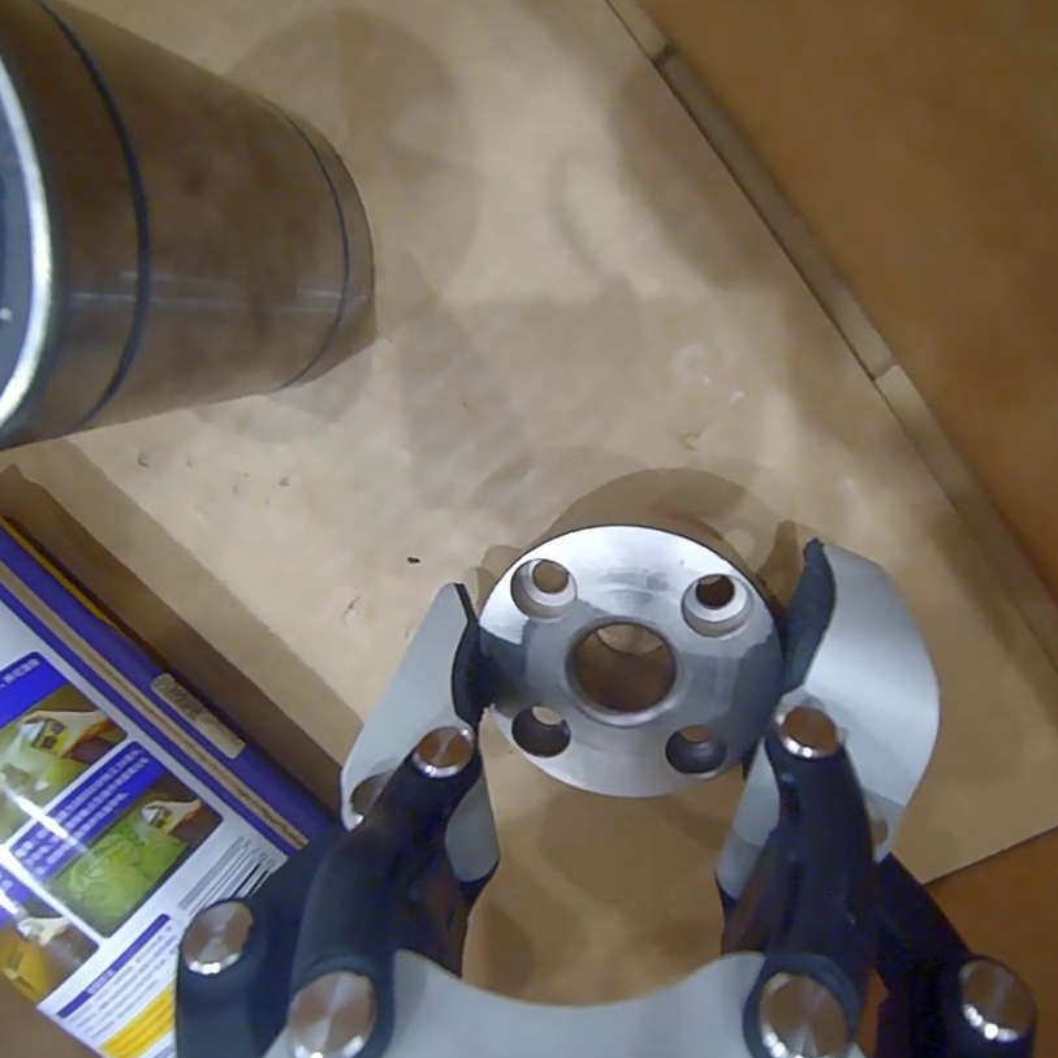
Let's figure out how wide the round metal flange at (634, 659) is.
4.8 cm
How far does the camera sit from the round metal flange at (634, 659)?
11.3 cm
